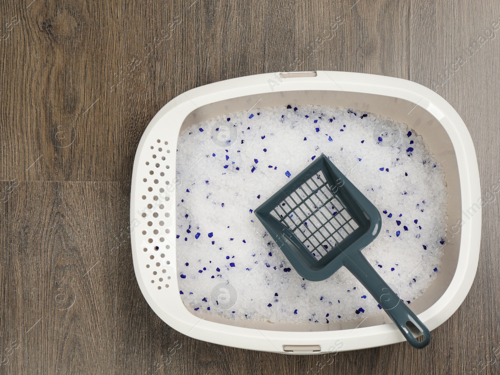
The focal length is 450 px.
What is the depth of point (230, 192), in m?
0.667
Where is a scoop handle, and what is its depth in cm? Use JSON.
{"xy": [388, 300], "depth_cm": 59.2}
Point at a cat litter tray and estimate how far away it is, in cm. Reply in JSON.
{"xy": [278, 94], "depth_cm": 63.4}
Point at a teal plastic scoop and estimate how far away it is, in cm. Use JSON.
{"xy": [333, 235], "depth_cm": 67.0}
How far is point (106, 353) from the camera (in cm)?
69.6
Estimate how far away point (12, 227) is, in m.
0.702
